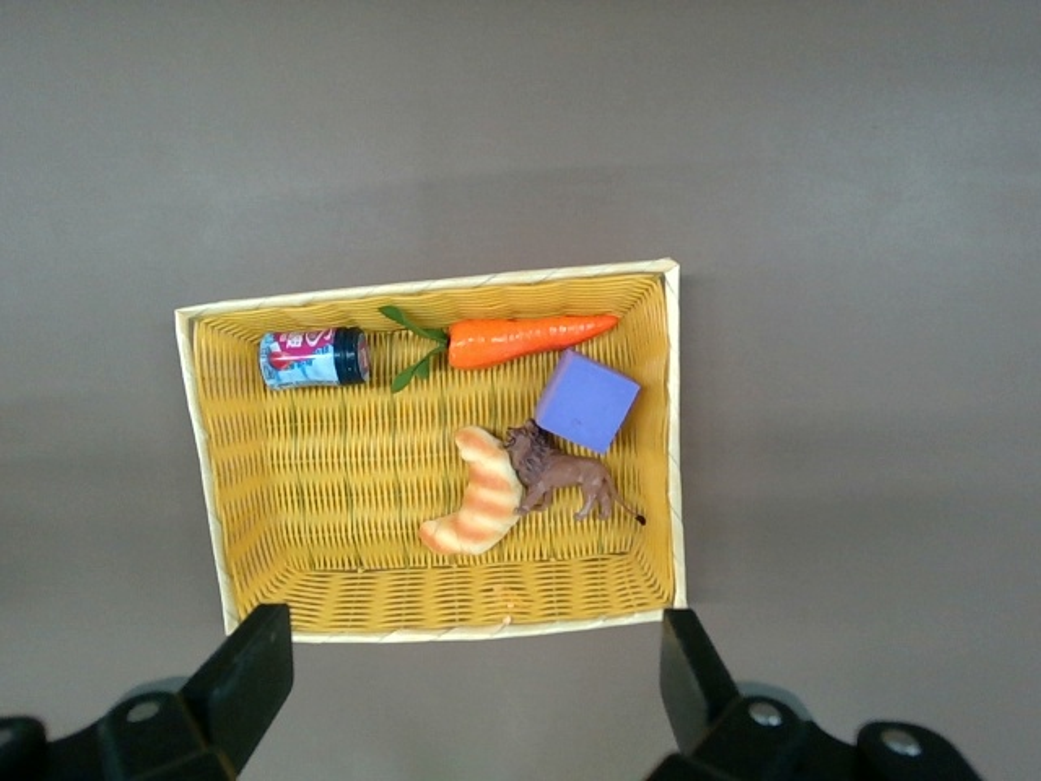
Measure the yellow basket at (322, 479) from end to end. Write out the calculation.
Real size ≈ 38.0 cm
Edge pixels: (203, 482), (676, 439)
Apparent size = √((676 − 203)² + (482 − 439)²) = 475 px
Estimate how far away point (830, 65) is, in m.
0.509
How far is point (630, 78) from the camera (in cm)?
51.5
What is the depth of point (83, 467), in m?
0.574
